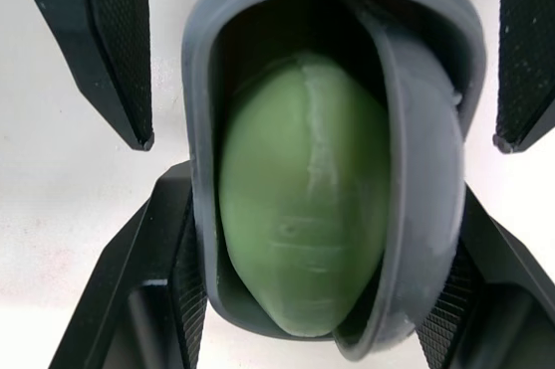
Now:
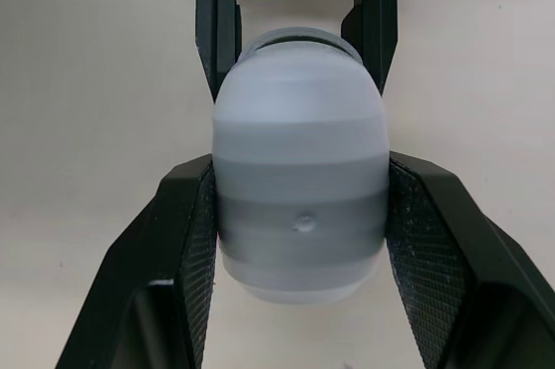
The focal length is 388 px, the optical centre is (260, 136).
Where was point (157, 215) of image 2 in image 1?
on the gripper
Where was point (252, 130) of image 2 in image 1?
moved
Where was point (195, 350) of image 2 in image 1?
on the gripper
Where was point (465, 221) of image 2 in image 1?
on the gripper
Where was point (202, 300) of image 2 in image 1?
on the gripper
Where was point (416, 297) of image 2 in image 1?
on the gripper
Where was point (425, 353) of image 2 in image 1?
on the gripper
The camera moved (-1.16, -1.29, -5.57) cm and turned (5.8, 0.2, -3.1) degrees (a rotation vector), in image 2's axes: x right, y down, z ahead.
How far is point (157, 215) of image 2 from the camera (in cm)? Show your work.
Match in image 1: it moves with the camera, so can't triangulate
Estimated depth ≈ 6.7 cm
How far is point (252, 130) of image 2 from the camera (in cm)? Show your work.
Match in image 1: it moved, so can't triangulate
Estimated depth ≈ 8.0 cm
